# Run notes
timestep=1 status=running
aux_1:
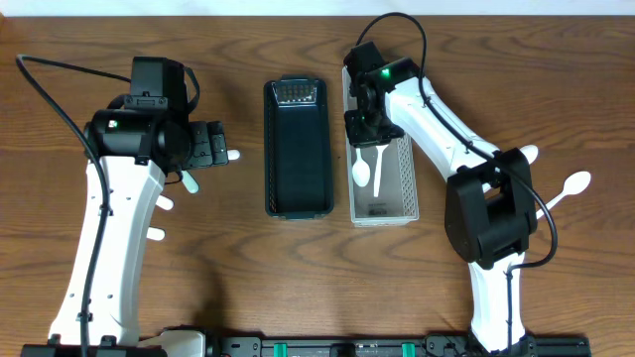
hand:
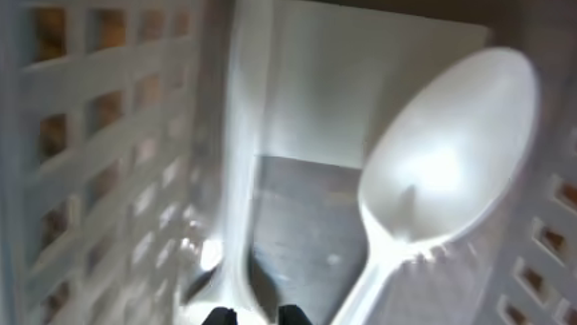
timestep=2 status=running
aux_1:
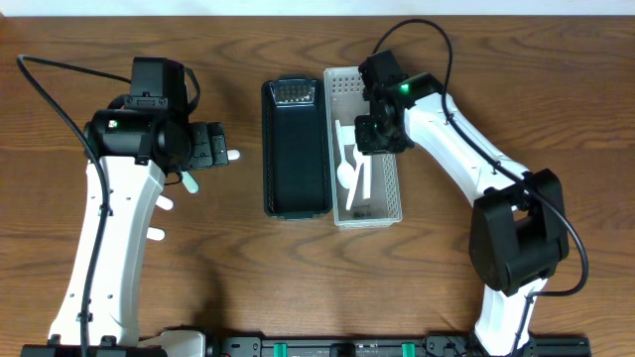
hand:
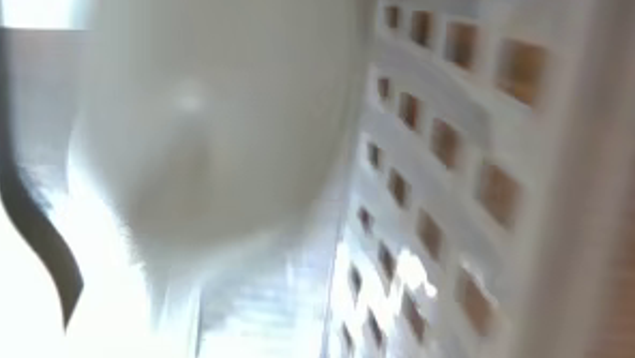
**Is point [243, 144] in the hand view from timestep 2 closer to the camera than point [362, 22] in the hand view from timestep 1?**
No

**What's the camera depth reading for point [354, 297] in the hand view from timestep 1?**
153 mm

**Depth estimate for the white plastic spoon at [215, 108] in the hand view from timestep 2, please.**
151 mm

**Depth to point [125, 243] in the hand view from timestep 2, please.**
159 mm

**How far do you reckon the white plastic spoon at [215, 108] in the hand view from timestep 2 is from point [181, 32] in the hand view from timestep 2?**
18 mm

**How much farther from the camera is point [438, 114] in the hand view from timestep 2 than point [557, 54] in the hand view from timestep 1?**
33 mm

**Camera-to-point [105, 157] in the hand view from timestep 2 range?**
153 mm

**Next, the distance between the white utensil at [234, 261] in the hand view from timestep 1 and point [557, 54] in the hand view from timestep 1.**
115 mm

